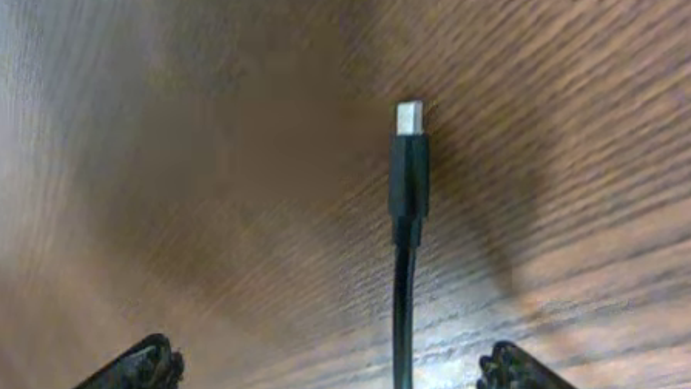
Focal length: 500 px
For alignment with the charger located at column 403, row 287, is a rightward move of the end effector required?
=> Yes
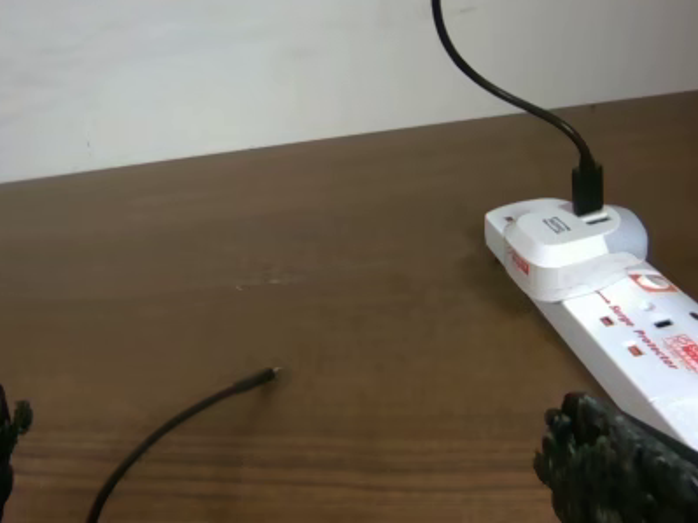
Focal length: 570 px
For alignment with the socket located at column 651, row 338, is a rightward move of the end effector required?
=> Yes
